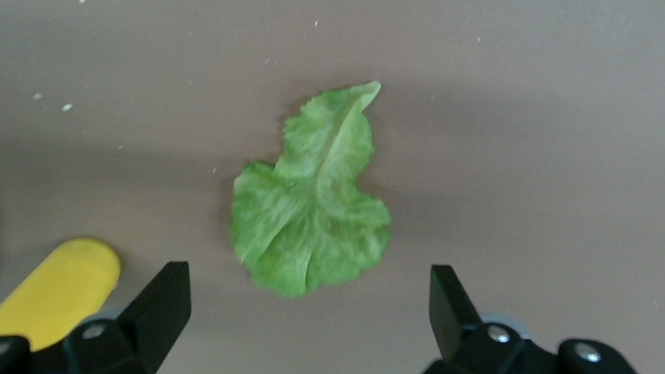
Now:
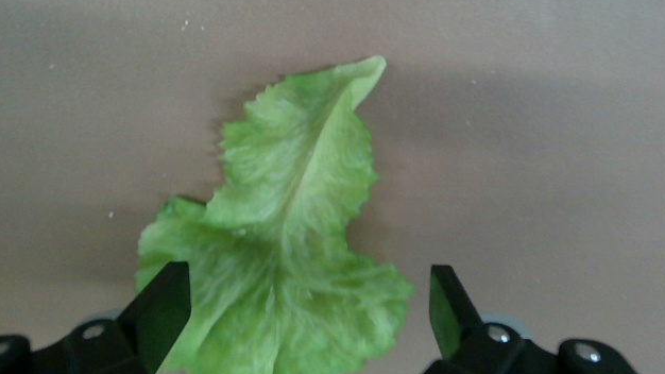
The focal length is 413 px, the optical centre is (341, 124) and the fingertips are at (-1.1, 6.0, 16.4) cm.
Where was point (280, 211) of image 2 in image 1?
[316, 171]
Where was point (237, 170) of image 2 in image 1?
[292, 145]
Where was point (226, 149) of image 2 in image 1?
[287, 132]
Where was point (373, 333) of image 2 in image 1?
[368, 249]
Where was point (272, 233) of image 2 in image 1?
[310, 183]
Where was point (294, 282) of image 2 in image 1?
[321, 214]
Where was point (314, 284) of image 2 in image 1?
[335, 212]
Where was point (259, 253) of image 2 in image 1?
[301, 196]
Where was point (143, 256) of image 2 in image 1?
[236, 194]
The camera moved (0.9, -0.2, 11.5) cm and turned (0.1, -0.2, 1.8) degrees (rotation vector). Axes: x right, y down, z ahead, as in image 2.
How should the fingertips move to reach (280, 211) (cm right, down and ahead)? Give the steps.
Match in image 1: (316, 171)
Lens distortion: small
Corrected for the turn = (316, 171) rotated by (-0.1, 0.2, -1.8) degrees = (319, 172)
Disparity in x = 319 - 280 = 39 px
Pixels from centre = 319 - 341 = -22 px
Depth = (focal length × move right - pixels from centre × move ahead) / disparity = (413 × 0.9 - (-22) × 11.5) / 39 = (371.7 - (-253)) / 39 = 624.7 / 39 = 16.0 cm
Right of the camera = (x - centre x) × depth / focal length = (280 - 341) × 16.0 / 413 = -2.4 cm
Down from the camera = (y - centre y) × depth / focal length = (211 - 124) × 16.0 / 413 = 3.4 cm
From the fingertips = (right, down, depth) - fingertips = (-2.4, 3.4, 16.0) - (-1.1, 6.0, 16.4) = (-1.3, -2.6, -0.4) cm
Between the fingers? no
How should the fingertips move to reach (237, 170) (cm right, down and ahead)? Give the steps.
Match in image 1: (292, 145)
Lens distortion: small
Corrected for the turn = (292, 145) rotated by (-0.1, 0.2, -1.8) degrees = (294, 147)
Disparity in x = 294 - 237 = 57 px
Pixels from centre = 294 - 341 = -47 px
Depth = (focal length × move right - pixels from centre × move ahead) / disparity = (413 × 0.9 - (-47) × 11.5) / 57 = (371.7 - (-540.5)) / 57 = 912.2 / 57 = 16.0 cm
Right of the camera = (x - centre x) × depth / focal length = (237 - 341) × 16.0 / 413 = -4.0 cm
Down from the camera = (y - centre y) × depth / focal length = (170 - 124) × 16.0 / 413 = 1.8 cm
From the fingertips = (right, down, depth) - fingertips = (-4.0, 1.8, 16.0) - (-1.1, 6.0, 16.4) = (-2.9, -4.2, -0.4) cm
Between the fingers? no
